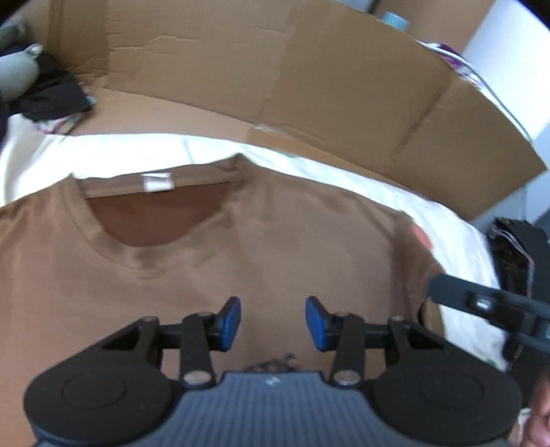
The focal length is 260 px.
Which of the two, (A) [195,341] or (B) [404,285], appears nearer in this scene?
(A) [195,341]

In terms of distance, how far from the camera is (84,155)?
231 mm

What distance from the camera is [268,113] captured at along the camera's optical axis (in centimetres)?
32.7

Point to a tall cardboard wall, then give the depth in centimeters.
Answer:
(309, 76), 26.8 centimeters

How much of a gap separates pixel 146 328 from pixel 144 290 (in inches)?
4.63

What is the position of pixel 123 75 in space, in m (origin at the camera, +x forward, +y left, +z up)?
(0.292, 0.248, 0.268)

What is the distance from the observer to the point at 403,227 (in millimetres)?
292

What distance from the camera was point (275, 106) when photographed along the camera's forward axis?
31.5 centimetres

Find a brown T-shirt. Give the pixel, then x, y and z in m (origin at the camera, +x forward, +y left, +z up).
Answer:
(292, 248), at (0.244, -0.017, -0.008)

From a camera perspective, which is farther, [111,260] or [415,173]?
[415,173]

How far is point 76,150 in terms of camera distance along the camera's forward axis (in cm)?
23.2

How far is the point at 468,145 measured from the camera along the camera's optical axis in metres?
0.257

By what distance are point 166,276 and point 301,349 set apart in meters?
0.127

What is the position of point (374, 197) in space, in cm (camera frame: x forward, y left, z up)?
(31.3, -13.1, 5.7)

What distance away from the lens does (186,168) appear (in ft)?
0.785

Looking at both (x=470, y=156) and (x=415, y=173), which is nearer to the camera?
(x=470, y=156)

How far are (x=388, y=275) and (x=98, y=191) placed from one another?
320 millimetres

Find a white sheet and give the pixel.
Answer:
(138, 155)

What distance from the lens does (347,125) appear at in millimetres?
312

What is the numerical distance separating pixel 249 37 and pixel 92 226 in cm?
27.8
